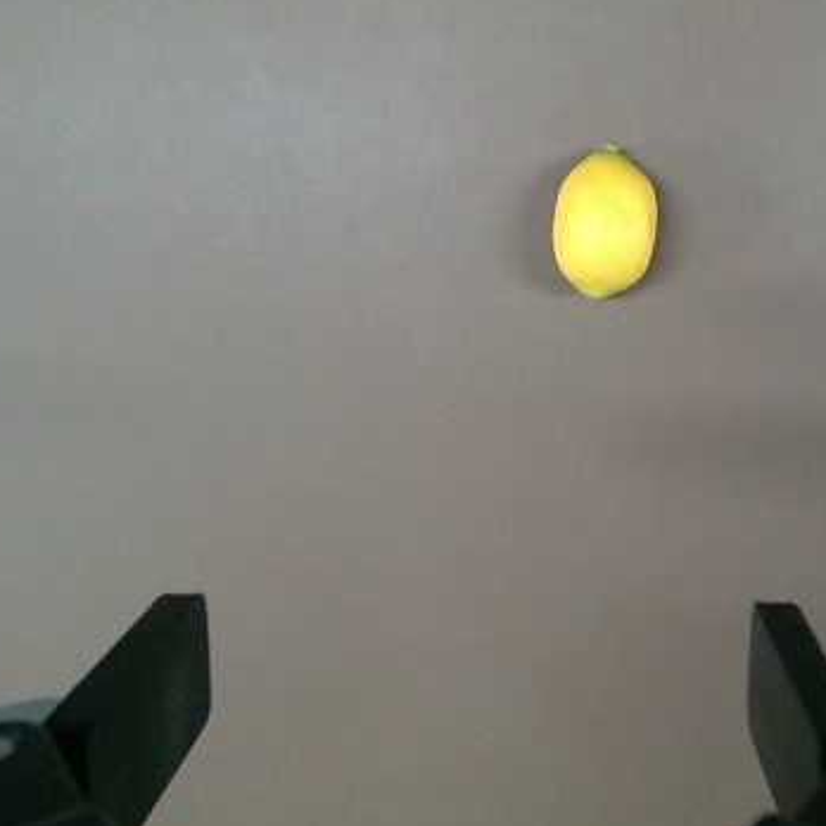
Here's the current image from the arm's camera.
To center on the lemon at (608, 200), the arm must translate right.
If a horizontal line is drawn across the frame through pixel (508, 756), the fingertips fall above it.
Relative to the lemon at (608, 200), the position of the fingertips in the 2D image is lower.
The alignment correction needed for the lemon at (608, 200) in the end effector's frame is 5.0 centimeters to the right and 8.7 centimeters up.
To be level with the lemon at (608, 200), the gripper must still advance 38.5 centimeters.
